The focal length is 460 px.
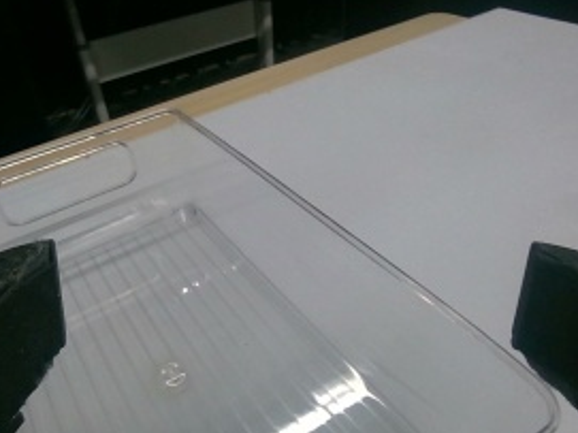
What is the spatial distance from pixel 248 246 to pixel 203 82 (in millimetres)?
1998

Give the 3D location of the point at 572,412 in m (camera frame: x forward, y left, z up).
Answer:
(0.220, -0.129, -0.090)

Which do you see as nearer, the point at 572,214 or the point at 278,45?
the point at 572,214

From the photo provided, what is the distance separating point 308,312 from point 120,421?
0.375ft

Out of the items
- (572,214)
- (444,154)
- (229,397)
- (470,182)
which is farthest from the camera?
(444,154)

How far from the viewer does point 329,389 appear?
0.227 metres

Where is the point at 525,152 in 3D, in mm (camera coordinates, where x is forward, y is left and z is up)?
(390, -189, 51)

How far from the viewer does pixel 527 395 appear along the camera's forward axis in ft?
0.476

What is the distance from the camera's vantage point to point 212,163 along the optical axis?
38.9cm

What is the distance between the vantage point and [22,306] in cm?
7.0

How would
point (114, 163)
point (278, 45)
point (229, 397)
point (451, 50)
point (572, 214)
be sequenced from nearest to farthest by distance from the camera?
point (229, 397) → point (114, 163) → point (572, 214) → point (451, 50) → point (278, 45)

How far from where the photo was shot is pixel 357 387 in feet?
0.749

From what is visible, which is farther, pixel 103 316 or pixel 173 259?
pixel 173 259

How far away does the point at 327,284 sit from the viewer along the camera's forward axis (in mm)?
283

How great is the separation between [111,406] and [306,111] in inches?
12.77

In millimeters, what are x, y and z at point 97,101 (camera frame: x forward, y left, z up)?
(1601, 684, 411)

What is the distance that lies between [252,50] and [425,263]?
2078 mm

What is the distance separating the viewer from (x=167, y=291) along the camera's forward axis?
277 mm

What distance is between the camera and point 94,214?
1.107ft

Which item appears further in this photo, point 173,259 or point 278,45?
point 278,45

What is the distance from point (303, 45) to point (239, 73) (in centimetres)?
33.8

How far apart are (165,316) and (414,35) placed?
558 mm

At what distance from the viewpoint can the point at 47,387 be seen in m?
0.226
